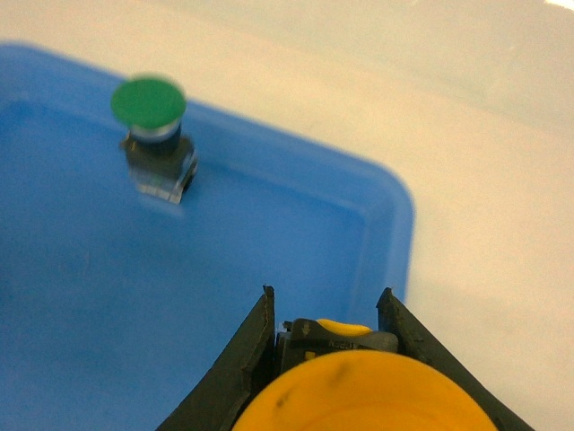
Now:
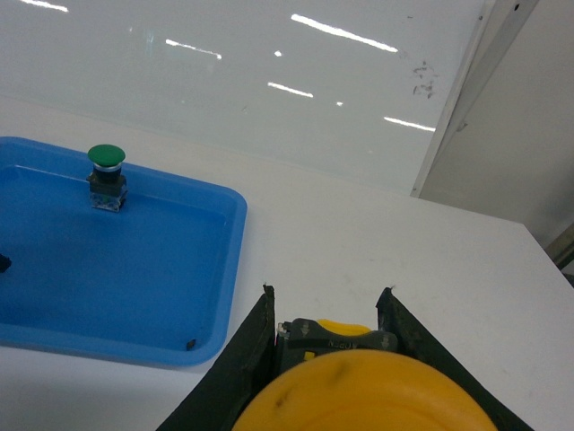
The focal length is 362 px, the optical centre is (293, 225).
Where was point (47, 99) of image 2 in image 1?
out of view
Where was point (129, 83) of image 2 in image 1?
out of view
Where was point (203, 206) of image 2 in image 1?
[326, 192]
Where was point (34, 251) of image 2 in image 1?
[31, 284]
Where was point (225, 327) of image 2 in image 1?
out of view
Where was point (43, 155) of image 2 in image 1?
[65, 82]
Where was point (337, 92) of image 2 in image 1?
out of view
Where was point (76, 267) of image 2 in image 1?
[97, 323]
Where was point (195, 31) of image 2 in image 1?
out of view
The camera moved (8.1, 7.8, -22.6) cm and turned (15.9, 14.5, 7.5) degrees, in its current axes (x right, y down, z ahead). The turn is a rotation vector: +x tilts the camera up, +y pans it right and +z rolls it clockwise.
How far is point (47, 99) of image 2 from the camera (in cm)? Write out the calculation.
In image 1: out of view, so can't triangulate
Estimated depth ≈ 58.1 cm
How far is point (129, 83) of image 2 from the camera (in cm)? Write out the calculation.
In image 1: out of view, so can't triangulate
Estimated depth ≈ 58.1 cm
